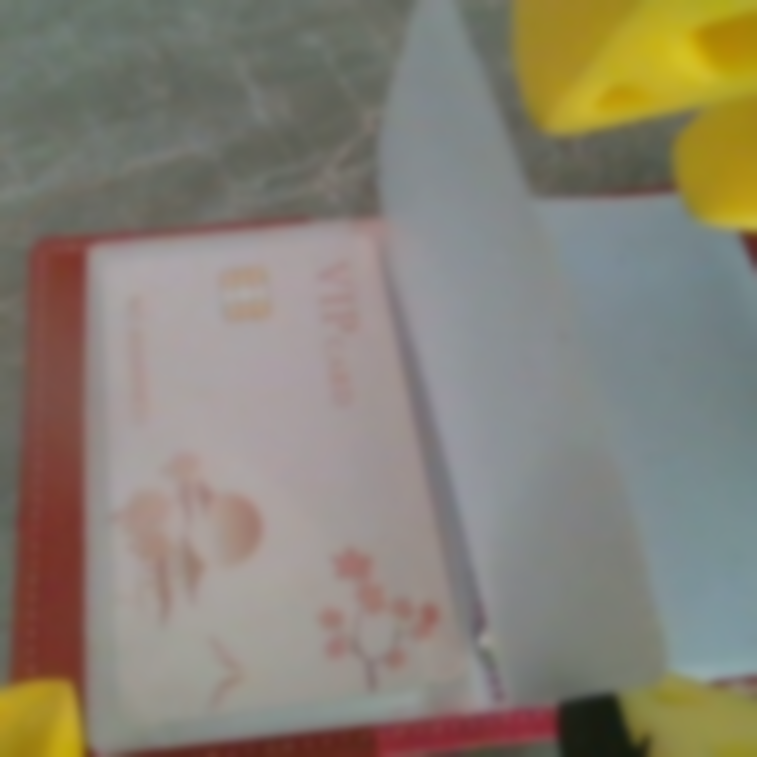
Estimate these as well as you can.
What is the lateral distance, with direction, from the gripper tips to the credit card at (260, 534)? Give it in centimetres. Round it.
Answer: Left: 1 centimeter
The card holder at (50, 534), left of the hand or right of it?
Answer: Left
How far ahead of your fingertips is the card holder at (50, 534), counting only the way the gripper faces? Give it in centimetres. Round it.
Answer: 4 centimeters
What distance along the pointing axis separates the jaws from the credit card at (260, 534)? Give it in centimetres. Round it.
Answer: 4 centimeters
